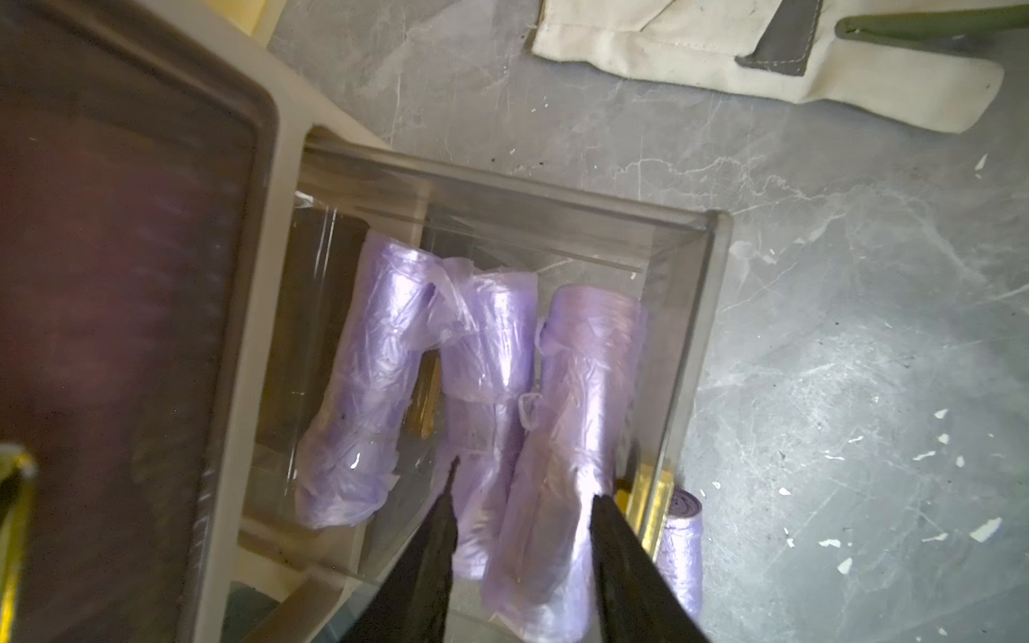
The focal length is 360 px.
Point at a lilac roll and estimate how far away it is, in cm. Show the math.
Location: (537, 583)
Opposite edges: (520, 456), (614, 473)
Apparent span = √((614 − 520)² + (473 − 456)²) = 96 px
True span ≈ 3.0 cm
Depth = focal length × true span / apparent span = 360 × 3.0 / 96 = 11.2 cm
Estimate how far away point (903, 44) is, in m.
0.191
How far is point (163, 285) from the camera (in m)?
0.077
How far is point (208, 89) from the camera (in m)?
0.077
